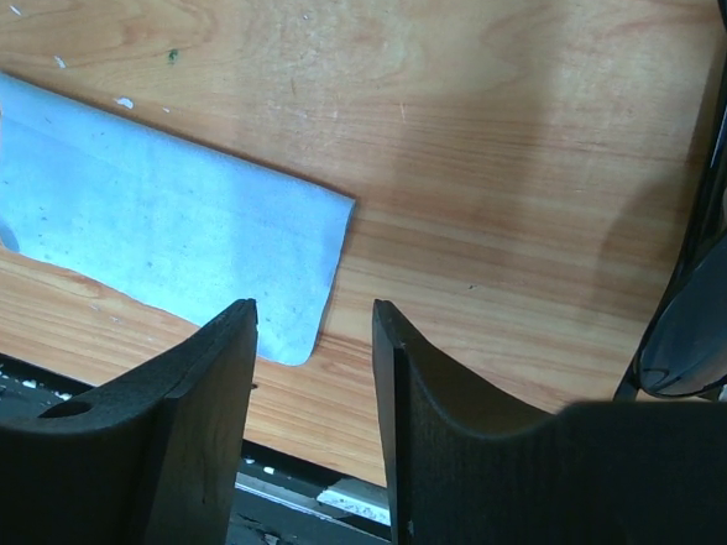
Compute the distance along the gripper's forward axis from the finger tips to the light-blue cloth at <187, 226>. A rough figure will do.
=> Along the tool axis, the light-blue cloth at <187, 226> sits beyond the tool tip by 2 inches.
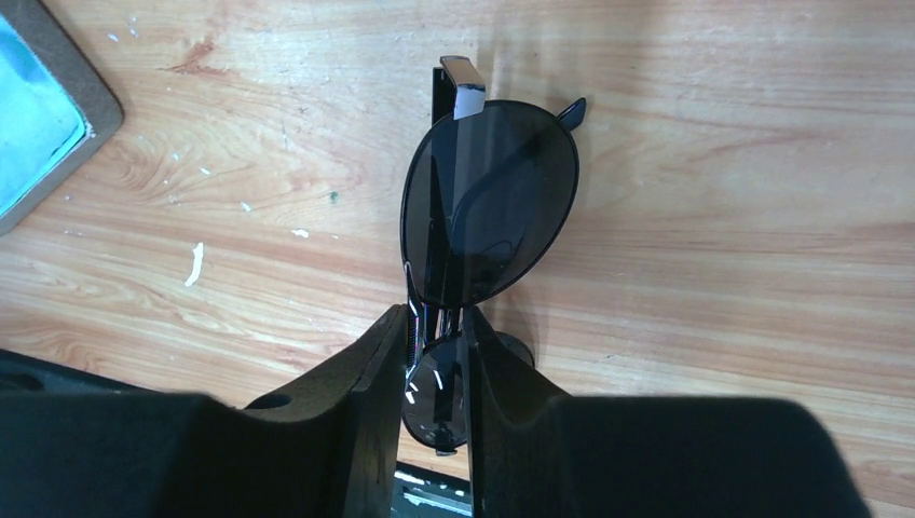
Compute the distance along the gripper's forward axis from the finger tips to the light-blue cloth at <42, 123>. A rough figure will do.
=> Along the tool axis, the light-blue cloth at <42, 123> sits beyond the tool tip by 3 inches.
